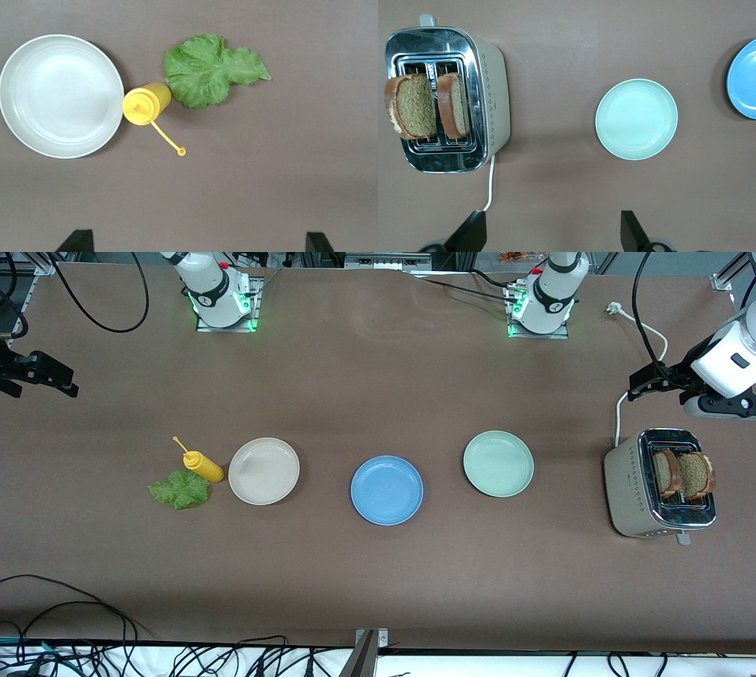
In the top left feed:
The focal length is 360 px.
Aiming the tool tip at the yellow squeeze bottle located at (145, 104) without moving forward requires 9 centimetres to the left and 3 centimetres up.
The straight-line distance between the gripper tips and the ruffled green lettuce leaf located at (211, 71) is 43 centimetres.
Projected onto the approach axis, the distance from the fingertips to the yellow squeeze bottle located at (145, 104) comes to 29 centimetres.
